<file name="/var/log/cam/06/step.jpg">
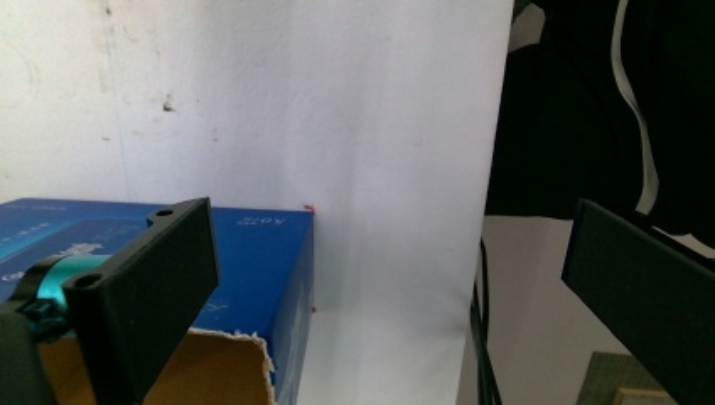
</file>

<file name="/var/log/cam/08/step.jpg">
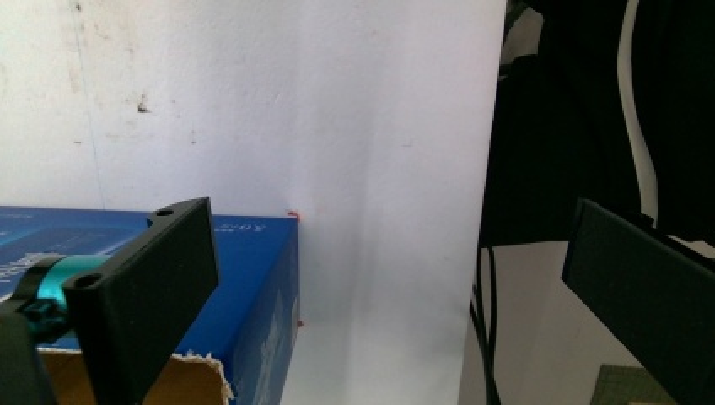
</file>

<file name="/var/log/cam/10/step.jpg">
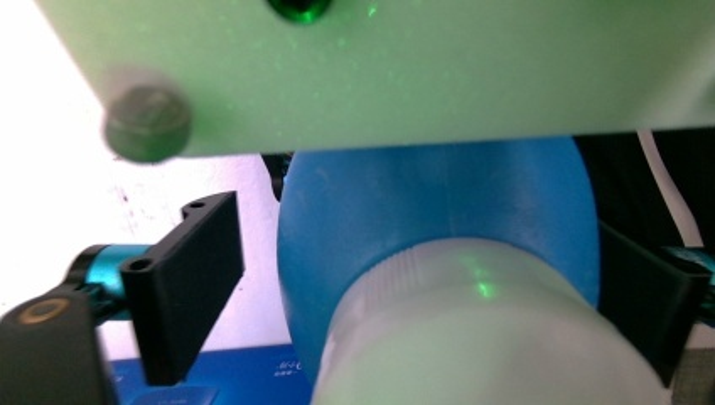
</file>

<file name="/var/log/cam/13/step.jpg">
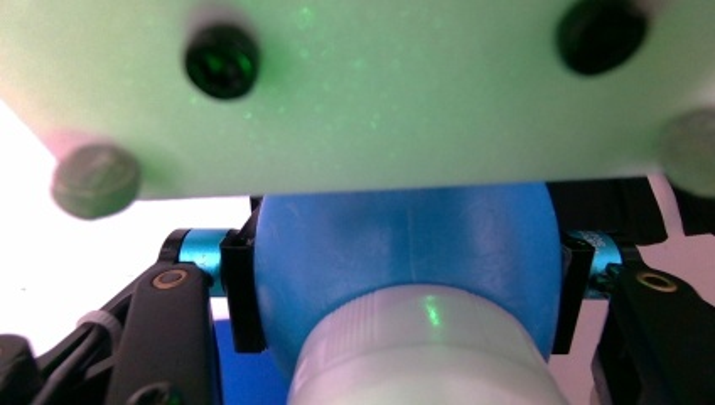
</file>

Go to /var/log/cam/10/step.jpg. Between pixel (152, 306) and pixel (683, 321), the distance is 10 cm.
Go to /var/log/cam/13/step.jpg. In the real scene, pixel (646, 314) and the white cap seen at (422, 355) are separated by 4 cm, point to point.
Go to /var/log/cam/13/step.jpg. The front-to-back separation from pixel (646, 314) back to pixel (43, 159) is 22 cm.
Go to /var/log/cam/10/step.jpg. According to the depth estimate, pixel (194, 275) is 8 cm from the camera.
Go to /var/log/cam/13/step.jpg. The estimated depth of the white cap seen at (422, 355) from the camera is 5 cm.
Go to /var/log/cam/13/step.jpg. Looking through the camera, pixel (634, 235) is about 38 cm away.
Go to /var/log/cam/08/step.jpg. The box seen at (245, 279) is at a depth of 19 cm.
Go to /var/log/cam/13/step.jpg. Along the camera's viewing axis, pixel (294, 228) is 7 cm out.
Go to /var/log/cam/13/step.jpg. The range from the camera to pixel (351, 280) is 7 cm.
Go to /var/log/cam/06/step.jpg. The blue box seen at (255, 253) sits 22 cm from the camera.
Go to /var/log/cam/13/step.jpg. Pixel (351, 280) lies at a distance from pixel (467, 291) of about 2 cm.
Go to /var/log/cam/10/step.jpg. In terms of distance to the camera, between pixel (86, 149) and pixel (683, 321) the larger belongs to pixel (86, 149).
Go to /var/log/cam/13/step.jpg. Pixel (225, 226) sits 29 cm from the camera.
